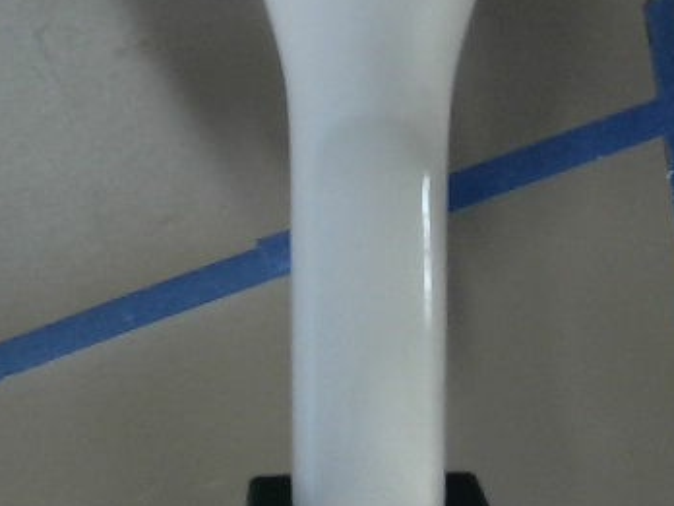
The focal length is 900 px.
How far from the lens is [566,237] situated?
0.22 m

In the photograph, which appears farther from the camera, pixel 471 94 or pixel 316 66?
pixel 471 94

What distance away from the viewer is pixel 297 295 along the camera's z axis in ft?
0.45

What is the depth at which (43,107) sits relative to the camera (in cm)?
18.4

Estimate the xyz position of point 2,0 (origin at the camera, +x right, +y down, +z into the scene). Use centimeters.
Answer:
(-6.6, -4.9, 17.2)

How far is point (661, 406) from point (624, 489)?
0.03m

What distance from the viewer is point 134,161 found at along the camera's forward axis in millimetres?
194

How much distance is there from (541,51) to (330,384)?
101 millimetres

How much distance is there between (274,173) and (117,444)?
0.09m

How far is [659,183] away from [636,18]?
1.69 inches

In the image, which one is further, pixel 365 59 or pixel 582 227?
pixel 582 227

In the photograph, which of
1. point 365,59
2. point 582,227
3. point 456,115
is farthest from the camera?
point 582,227

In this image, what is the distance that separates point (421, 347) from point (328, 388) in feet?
0.05

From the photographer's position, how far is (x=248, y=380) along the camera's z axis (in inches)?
9.03

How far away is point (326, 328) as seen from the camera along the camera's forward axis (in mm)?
133

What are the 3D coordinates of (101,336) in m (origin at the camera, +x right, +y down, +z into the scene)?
(-0.057, 0.020, 0.215)

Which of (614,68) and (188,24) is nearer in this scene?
(188,24)

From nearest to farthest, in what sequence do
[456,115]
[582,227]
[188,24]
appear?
[188,24] → [456,115] → [582,227]

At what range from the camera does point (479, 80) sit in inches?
7.80

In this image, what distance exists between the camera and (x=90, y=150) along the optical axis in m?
0.19

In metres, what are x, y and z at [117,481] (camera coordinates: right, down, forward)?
(-0.058, 0.060, 0.239)

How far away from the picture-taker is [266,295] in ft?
0.71

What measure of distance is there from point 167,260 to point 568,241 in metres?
0.10
